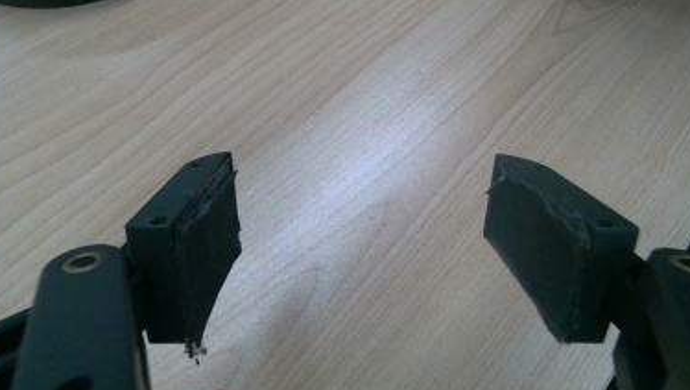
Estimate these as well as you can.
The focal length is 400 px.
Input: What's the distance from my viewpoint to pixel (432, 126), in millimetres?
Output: About 185 millimetres.
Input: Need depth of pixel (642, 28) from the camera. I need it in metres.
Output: About 0.219 metres.
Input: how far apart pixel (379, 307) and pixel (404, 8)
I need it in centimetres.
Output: About 16.1 centimetres.
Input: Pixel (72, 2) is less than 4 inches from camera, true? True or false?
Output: False.
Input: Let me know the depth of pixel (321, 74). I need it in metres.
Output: About 0.195 metres.
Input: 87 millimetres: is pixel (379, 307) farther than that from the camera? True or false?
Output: True.
